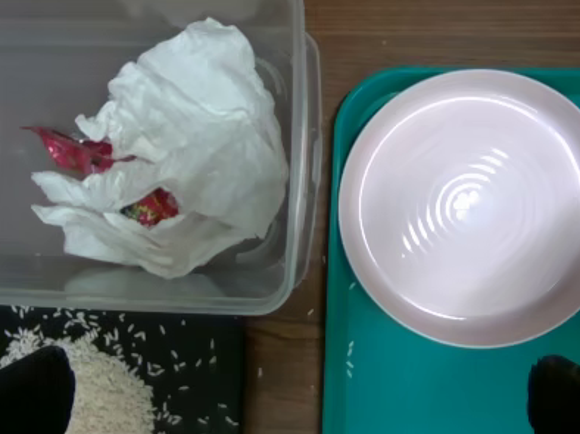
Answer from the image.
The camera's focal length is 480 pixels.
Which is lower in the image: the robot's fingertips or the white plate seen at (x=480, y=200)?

The robot's fingertips.

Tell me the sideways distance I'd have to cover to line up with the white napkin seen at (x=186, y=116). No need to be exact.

79mm left.

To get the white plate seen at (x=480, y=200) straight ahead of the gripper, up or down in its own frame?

Down.

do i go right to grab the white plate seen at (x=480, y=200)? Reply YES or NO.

YES.

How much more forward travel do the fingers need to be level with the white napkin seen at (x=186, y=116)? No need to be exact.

Around 246mm.

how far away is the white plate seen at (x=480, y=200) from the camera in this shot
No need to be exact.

Around 332mm.

